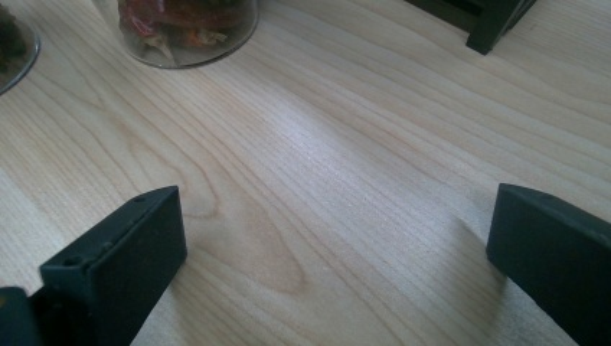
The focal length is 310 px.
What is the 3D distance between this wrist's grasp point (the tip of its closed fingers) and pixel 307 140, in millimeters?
22

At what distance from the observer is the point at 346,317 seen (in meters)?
0.088

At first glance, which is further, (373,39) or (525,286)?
(373,39)

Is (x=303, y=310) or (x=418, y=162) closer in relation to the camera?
(x=303, y=310)

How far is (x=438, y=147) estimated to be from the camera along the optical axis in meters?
0.113

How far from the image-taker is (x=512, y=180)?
0.106 metres

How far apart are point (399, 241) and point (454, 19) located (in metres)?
0.109

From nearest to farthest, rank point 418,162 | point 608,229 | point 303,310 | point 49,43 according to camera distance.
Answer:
point 608,229 < point 303,310 < point 418,162 < point 49,43

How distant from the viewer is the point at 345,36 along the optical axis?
0.139 meters

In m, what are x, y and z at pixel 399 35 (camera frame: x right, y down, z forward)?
(0.043, -0.062, 0.139)

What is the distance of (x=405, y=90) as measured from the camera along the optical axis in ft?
0.410

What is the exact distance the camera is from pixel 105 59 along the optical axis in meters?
0.133

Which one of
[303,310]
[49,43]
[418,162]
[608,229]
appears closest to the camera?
[608,229]

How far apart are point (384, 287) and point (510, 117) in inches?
3.25

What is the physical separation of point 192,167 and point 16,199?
5.8 centimetres

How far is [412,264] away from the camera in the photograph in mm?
94

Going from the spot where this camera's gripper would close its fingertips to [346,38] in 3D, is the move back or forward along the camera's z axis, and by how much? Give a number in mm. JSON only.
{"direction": "forward", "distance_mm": 26}

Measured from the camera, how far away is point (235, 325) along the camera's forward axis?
0.285 ft

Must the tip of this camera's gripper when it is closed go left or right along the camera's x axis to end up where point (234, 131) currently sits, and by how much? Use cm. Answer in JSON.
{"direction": "left", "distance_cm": 3.5}

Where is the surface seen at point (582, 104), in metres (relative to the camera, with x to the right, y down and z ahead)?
(0.109, -0.027, 0.121)

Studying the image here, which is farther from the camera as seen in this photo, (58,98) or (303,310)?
(58,98)

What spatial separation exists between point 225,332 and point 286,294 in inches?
0.76

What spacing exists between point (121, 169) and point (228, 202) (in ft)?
0.134

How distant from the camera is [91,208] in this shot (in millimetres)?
103

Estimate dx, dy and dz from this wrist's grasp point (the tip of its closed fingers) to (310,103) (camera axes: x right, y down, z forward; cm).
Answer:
(-0.7, -3.6, 1.0)

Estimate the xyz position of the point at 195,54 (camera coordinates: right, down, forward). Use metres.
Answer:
(-0.044, -0.049, 0.126)

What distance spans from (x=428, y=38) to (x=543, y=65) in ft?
0.159
